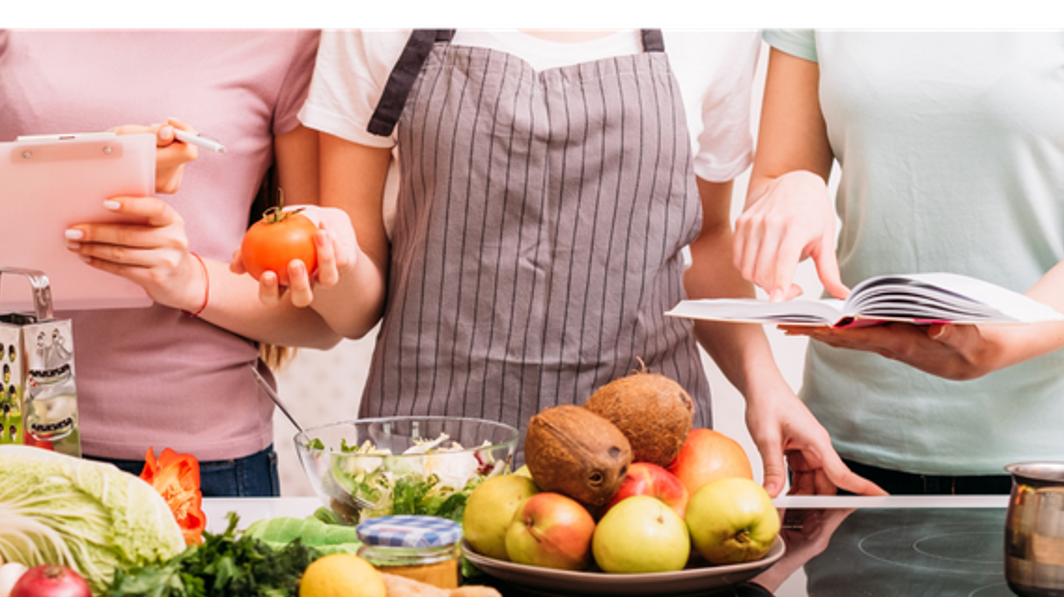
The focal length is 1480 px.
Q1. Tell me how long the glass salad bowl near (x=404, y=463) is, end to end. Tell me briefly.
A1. Best guess, 0.7 feet.

